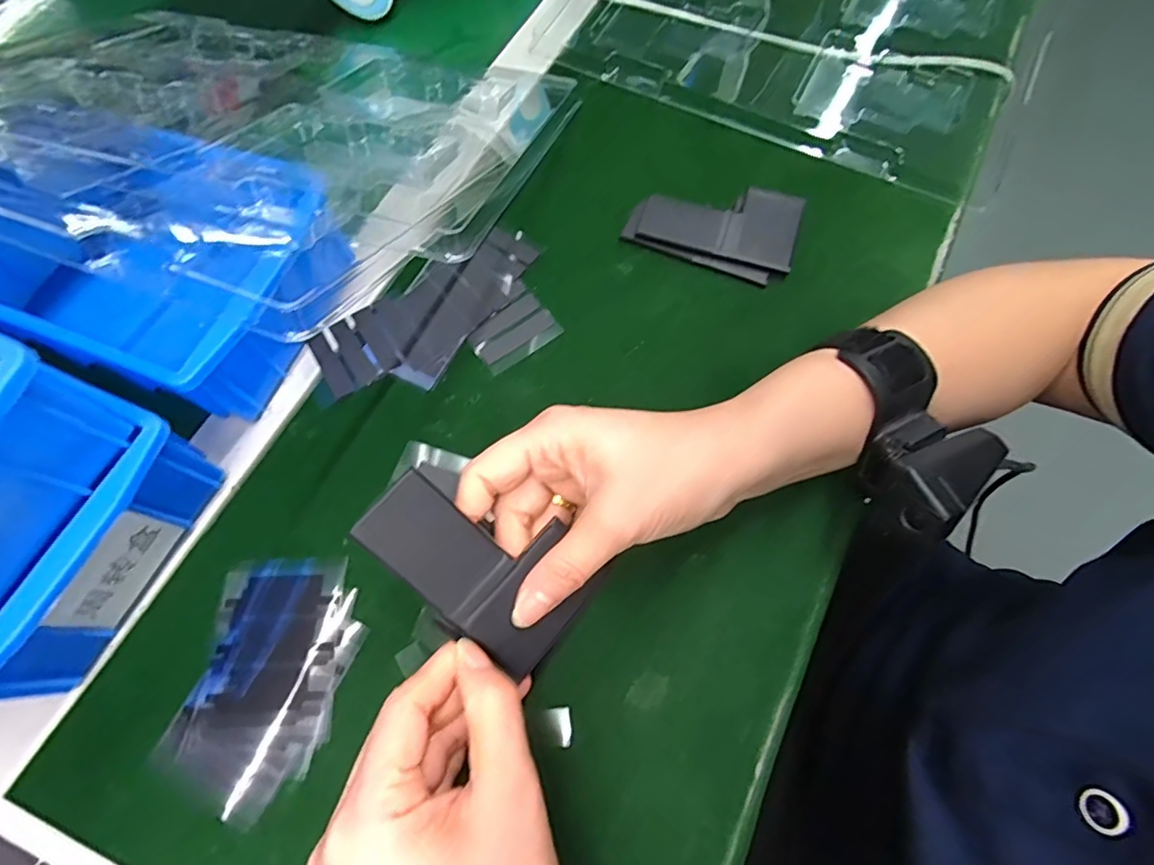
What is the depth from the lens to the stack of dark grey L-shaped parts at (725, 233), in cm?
35.8
